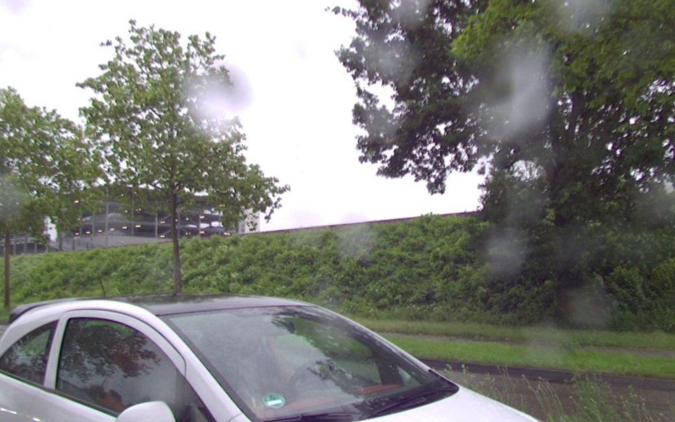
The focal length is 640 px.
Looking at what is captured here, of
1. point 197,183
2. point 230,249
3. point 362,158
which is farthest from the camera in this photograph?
point 230,249

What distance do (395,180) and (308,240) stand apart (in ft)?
52.5

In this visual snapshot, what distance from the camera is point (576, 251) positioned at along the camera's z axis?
21.8m

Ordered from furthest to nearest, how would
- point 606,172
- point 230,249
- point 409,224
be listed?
1. point 230,249
2. point 409,224
3. point 606,172

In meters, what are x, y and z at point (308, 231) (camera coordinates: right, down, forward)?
(-2.11, 1.52, 47.68)

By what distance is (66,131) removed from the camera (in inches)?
1368

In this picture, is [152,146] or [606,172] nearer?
[606,172]

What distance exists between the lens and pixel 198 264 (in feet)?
157

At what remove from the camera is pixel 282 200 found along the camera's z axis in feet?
85.3

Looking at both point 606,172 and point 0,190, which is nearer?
point 606,172

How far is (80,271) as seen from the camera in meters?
60.1

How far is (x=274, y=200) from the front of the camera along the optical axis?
25.7 meters

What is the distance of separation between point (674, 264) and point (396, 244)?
1610 centimetres

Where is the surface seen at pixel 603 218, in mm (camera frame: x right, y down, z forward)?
(8933, 266, 21647)

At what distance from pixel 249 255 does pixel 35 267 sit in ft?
114

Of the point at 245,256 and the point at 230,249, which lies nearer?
the point at 245,256

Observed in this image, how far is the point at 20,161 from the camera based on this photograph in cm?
3241

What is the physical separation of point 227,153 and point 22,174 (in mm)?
15113

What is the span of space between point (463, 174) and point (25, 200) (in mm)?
20552

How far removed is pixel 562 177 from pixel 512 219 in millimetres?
2729

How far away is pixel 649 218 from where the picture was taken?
20.1 meters

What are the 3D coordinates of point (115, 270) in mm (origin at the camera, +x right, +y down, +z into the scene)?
(-19049, 4985, 54614)

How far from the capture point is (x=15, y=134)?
104 ft
